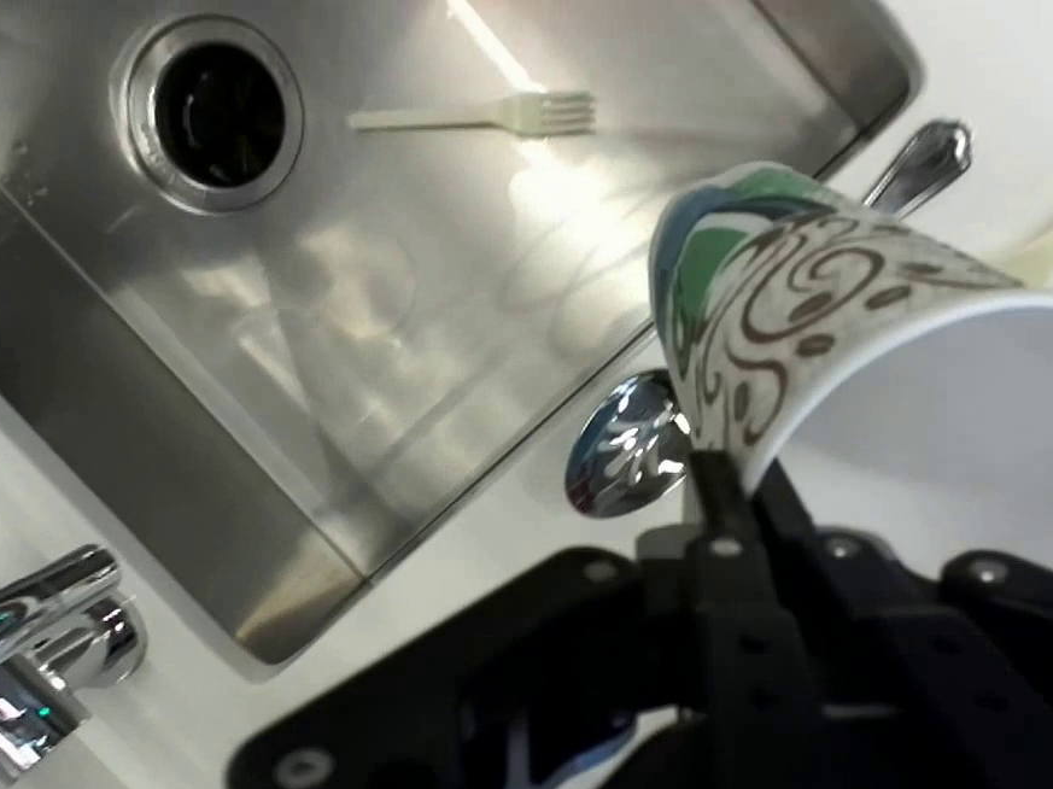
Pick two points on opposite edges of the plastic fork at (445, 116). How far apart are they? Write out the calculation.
Physical span ≈ 15.4 cm
Edges: (347, 119), (593, 112)
Span in the image = √((593 - 347)² + (119 - 112)²) = 246 px
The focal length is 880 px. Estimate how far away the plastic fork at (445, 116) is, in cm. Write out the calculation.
Depth = focal length × physical span / span in the image = 880 × 15.4 / 246 = 55.1 cm
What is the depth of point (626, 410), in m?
0.375
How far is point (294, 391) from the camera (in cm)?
59.5
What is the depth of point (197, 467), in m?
0.560
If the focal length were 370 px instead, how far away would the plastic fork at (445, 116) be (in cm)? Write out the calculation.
Depth = focal length × physical span / span in the image = 370 × 15.4 / 246 = 23.2 cm
